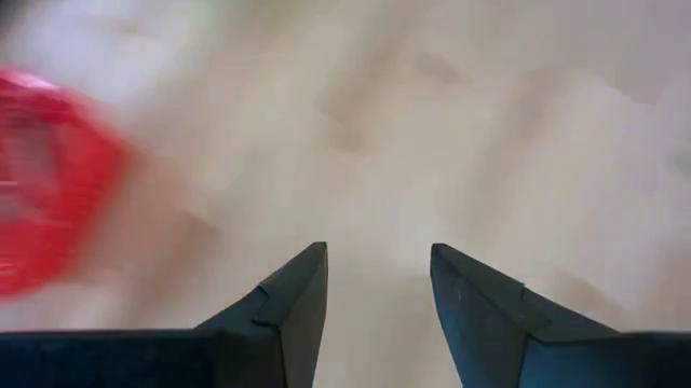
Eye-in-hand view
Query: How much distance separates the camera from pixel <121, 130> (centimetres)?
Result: 22.3cm
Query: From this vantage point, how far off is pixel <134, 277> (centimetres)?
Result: 20.8cm
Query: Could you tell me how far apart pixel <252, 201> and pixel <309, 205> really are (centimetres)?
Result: 3.5cm
